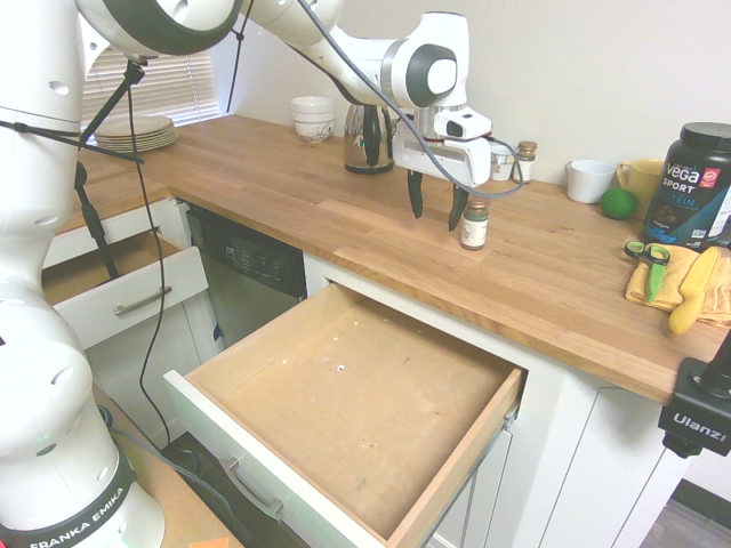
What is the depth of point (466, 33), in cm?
67.0
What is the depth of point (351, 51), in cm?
66.1
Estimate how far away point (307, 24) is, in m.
0.461
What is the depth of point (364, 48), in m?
0.659
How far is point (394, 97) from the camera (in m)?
0.649
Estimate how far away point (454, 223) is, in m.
0.808
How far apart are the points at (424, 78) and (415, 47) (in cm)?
4.2
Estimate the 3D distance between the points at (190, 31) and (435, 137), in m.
0.491
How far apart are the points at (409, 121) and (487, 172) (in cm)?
18.1
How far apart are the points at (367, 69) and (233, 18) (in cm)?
34.3
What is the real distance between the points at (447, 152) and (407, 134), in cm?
9.3
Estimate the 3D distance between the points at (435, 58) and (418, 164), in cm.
22.2
